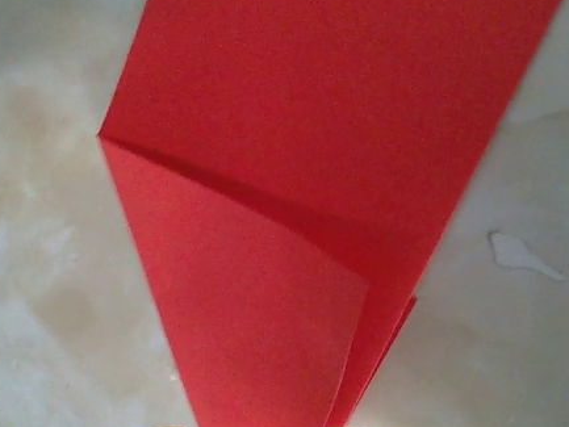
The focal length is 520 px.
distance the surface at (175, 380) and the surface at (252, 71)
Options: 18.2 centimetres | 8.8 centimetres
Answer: 8.8 centimetres
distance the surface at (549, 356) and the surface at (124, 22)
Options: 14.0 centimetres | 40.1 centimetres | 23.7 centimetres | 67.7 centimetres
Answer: 14.0 centimetres
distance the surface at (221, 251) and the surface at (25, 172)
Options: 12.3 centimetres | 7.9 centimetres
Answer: 7.9 centimetres
